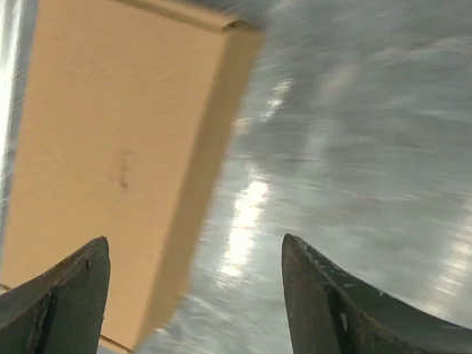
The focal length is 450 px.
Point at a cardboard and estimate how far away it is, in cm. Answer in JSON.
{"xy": [137, 77], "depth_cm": 19.7}
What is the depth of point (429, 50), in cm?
20.3
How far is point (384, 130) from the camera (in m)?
0.218
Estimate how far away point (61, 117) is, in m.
0.215
